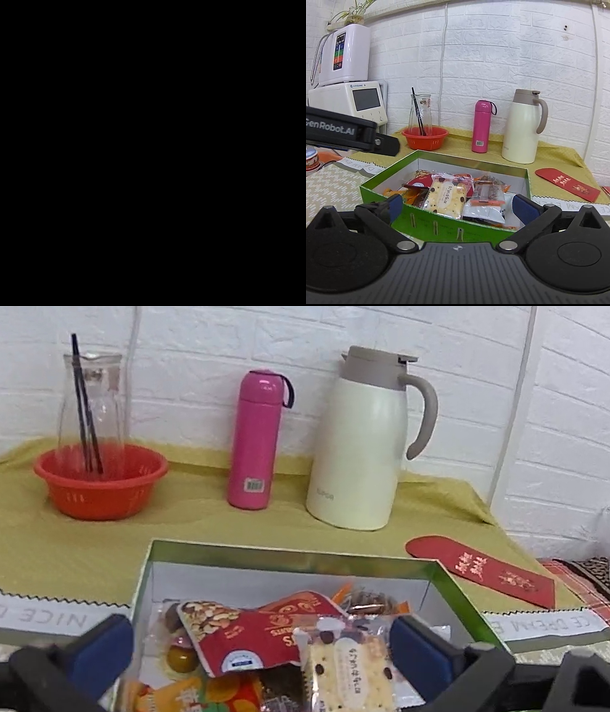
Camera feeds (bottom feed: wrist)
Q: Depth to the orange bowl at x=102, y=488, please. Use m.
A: 0.521 metres
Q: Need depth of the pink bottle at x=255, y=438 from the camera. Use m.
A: 0.640 metres
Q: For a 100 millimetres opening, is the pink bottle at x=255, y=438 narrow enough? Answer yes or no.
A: Yes
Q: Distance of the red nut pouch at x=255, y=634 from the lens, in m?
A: 0.319 metres
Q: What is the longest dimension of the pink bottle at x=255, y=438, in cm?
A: 20.2 centimetres
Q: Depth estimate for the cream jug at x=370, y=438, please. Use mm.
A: 619 millimetres
